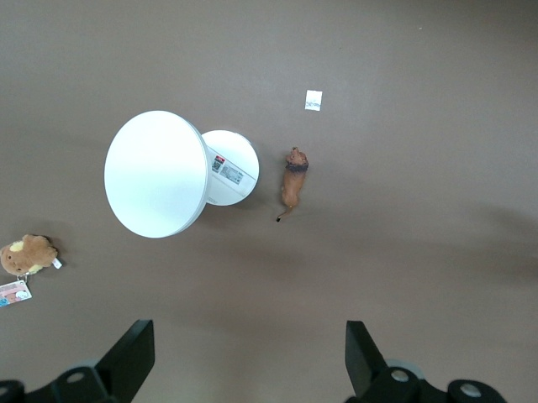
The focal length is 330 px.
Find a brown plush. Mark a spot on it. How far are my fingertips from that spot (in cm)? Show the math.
Where the fingertips would meet: at (251, 328), depth ≈ 16.4 cm
Brown plush: at (32, 253), depth ≈ 53.8 cm
Forward = object depth − fingertip depth = 53.8 − 16.4 = 37.4 cm
Right of the fingertips ≈ -38.8 cm
Down from the fingertips ≈ 1.9 cm
Straight-line distance = √(forward² + right² + down²) = √(37.4² + (-38.8)² + 1.9²) = 53.9 cm
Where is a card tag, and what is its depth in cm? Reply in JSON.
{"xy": [15, 291], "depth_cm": 58.1}
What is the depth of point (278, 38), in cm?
49.6
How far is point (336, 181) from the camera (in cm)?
54.2
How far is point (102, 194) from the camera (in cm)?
54.6
